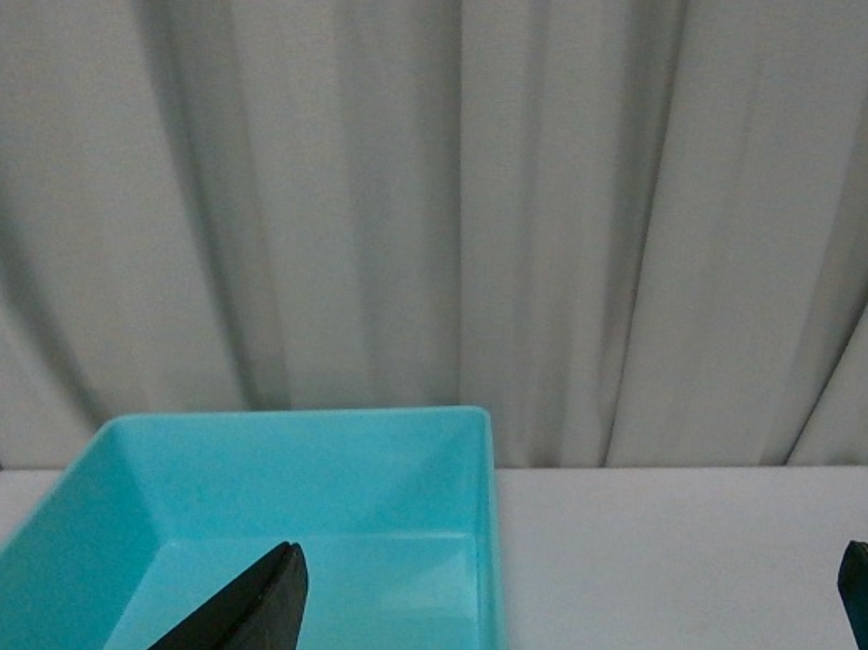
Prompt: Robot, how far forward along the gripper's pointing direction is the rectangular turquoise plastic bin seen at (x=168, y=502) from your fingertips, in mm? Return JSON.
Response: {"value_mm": 277}

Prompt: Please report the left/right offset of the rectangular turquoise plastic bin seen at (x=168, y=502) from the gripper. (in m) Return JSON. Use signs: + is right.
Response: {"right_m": -0.234}

